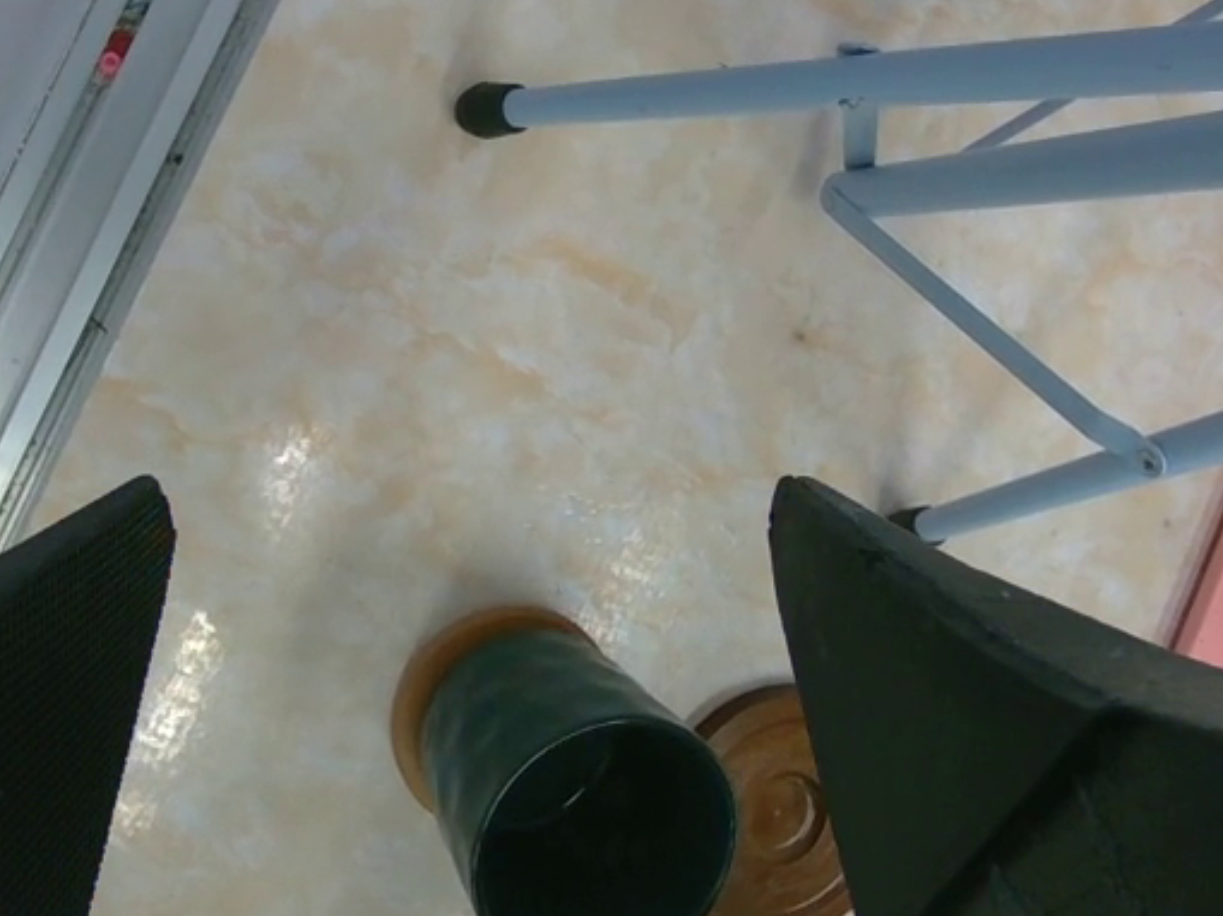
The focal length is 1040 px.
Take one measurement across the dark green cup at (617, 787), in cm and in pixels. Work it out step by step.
Actual size: about 9.7 cm
Edge pixels: (431, 787), (729, 787)
Apparent size = 729 - 431 = 298 px
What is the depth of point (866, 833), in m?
0.113
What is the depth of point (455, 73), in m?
0.379
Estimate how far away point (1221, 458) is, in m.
0.274
